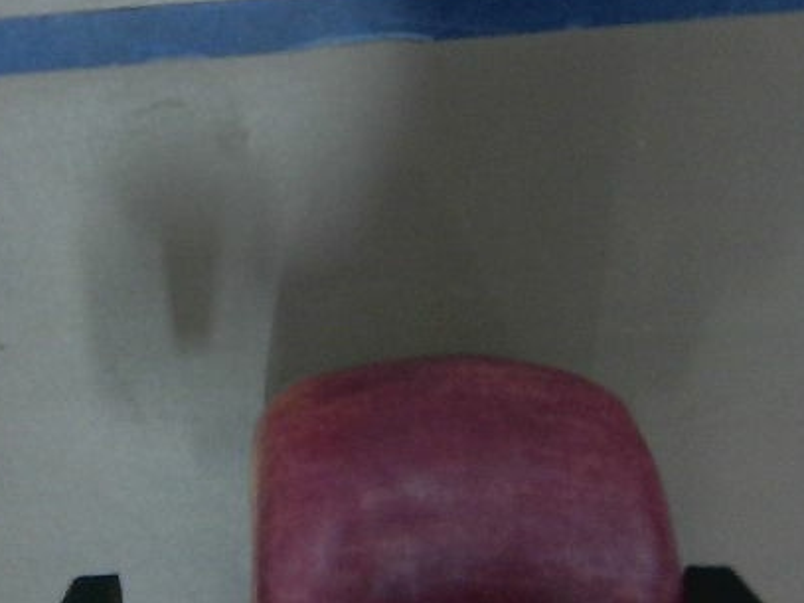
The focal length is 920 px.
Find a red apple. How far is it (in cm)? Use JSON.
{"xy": [467, 570], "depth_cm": 12.8}
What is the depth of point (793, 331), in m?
0.185
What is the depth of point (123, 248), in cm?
17.6
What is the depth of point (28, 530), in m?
0.196
